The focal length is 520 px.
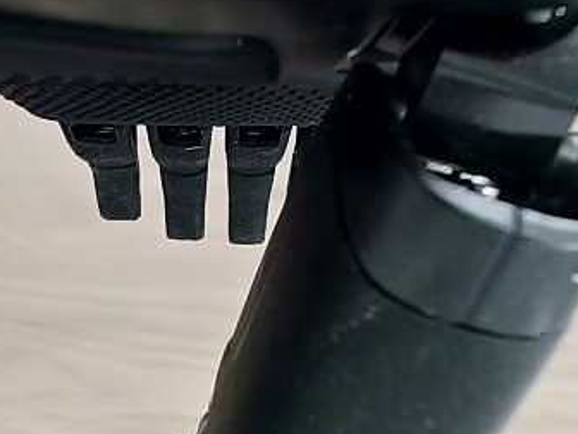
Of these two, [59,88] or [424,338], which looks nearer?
[424,338]

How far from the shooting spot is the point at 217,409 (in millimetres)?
78

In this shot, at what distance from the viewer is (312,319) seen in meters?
0.064

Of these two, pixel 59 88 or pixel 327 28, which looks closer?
pixel 327 28

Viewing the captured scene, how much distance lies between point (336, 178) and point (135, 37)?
27 millimetres

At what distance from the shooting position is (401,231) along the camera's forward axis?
56mm

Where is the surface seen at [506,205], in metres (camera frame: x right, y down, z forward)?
(0.022, -0.001, 0.056)

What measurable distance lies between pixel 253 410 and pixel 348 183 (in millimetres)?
34

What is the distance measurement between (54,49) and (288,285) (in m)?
0.039

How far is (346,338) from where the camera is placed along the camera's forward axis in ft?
0.204

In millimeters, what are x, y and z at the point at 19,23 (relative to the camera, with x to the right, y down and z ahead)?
(-28, -20, 52)

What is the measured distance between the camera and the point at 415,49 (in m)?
0.057

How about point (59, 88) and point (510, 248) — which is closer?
point (510, 248)

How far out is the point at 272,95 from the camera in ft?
0.271

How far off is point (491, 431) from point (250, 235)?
124mm

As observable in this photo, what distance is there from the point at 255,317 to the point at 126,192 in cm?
10.4

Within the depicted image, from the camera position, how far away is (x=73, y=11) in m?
0.051

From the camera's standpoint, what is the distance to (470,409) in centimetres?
6.4

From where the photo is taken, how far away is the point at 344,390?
0.065 meters

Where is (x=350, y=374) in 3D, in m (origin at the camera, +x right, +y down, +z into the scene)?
(0.007, 0.019, 0.064)
